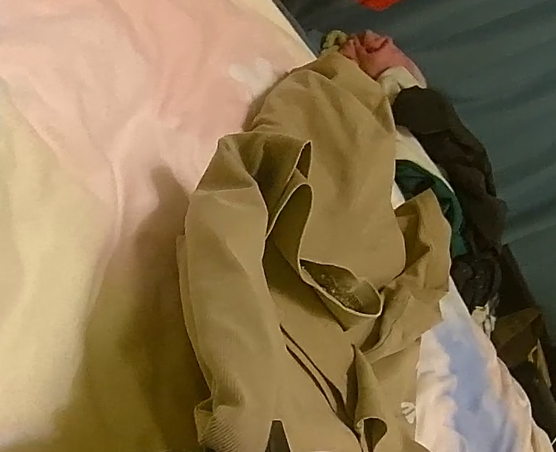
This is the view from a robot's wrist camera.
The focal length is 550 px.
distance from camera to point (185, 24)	366 mm
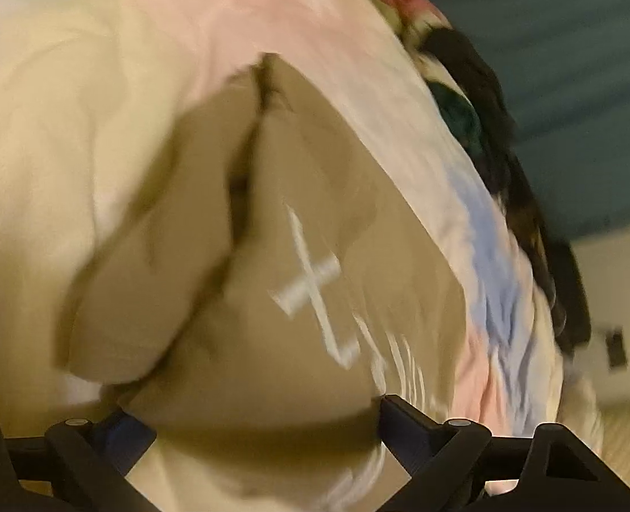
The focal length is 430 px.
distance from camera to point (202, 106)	179 mm
